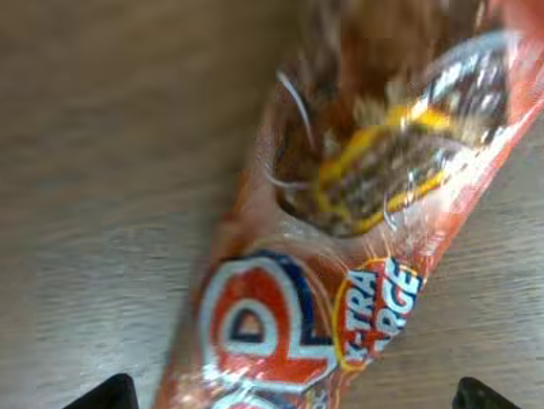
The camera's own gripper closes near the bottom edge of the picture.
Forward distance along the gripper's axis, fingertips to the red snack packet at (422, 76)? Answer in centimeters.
Close to 1.5 centimeters.
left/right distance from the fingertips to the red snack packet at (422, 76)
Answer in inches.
1.0 inches right, roughly.
